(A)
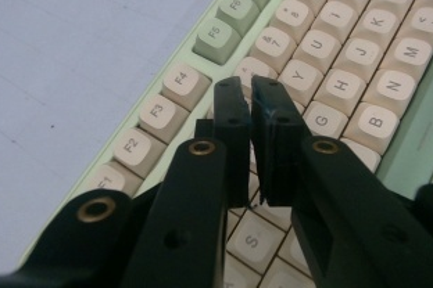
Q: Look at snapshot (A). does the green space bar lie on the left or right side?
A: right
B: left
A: A
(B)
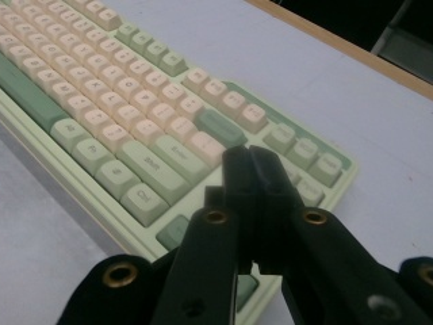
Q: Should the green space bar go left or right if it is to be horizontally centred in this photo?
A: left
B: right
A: B
